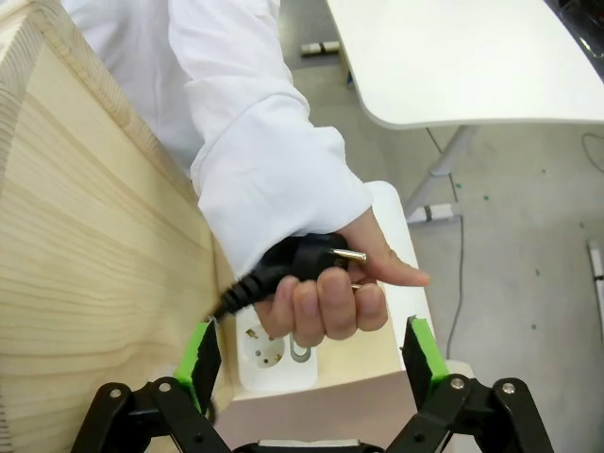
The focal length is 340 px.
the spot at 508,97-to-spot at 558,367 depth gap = 662 millimeters
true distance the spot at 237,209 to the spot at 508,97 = 514 millimeters
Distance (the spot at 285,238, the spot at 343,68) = 1690 millimeters
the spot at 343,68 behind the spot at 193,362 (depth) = 1538 millimeters
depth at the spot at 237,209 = 205 millimeters
